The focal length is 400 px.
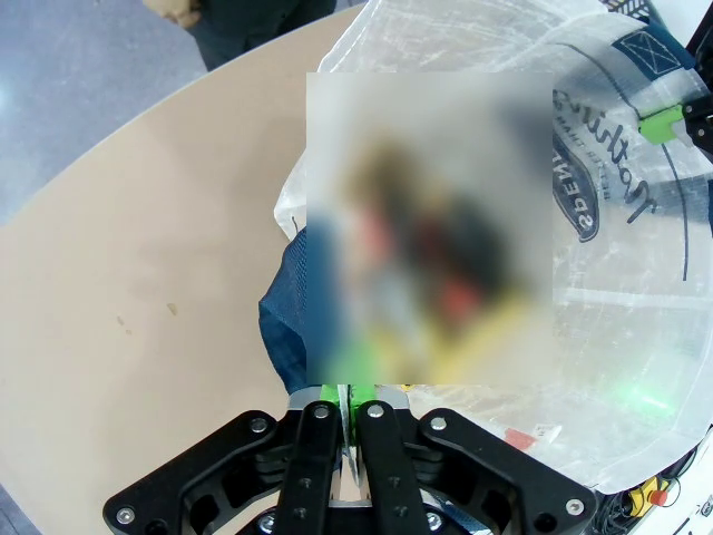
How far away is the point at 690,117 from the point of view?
149 millimetres

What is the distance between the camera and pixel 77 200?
34.2 centimetres

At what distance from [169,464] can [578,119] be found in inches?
11.31

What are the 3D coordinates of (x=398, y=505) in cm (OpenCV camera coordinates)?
(0.9, 4.8, 7.4)

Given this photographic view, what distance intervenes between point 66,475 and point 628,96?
614mm

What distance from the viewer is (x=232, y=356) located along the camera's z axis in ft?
1.241

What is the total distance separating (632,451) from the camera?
16.2 cm

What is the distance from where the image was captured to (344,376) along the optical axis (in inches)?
4.96

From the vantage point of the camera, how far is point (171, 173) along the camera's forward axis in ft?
1.191

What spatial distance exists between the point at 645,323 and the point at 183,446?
1.410 feet

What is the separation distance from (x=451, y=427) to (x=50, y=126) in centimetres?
139.2

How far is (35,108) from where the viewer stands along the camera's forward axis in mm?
927

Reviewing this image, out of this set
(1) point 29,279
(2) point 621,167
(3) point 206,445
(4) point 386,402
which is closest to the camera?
(3) point 206,445

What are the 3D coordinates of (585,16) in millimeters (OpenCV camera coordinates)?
(104, -116, 135)

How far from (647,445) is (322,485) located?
0.186 metres

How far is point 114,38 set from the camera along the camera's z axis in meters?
0.974

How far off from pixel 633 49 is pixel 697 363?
17.7 centimetres

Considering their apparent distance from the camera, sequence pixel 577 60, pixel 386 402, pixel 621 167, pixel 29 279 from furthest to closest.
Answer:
pixel 29 279
pixel 621 167
pixel 577 60
pixel 386 402

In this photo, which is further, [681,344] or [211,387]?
[211,387]

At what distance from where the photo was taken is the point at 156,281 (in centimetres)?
36.2

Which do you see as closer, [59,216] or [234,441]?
[234,441]

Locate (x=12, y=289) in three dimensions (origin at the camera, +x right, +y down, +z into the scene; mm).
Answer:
(-374, 18, 325)

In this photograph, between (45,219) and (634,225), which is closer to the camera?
(634,225)
